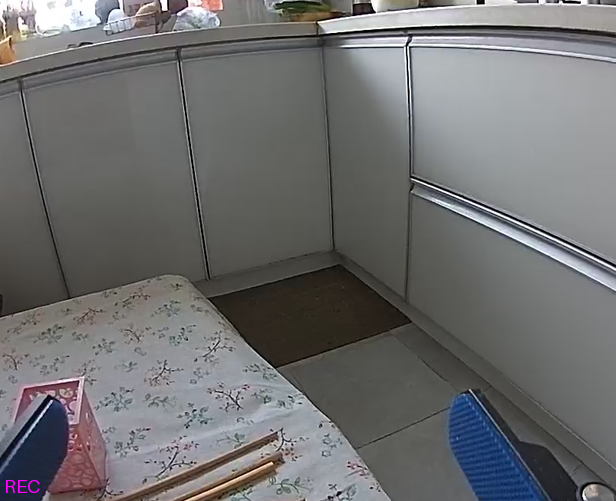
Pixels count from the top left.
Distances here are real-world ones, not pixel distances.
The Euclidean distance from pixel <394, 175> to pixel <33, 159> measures 876 millimetres.
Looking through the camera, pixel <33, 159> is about 1003 millimetres away.
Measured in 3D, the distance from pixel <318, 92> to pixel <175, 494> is 1118 millimetres.
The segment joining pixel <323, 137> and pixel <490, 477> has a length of 1300 millimetres.
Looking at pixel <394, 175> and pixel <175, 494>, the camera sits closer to pixel <175, 494>.
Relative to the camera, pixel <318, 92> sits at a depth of 1281 millimetres.
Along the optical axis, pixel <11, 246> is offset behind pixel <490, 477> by 951 millimetres.
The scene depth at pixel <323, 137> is 1337 millimetres.
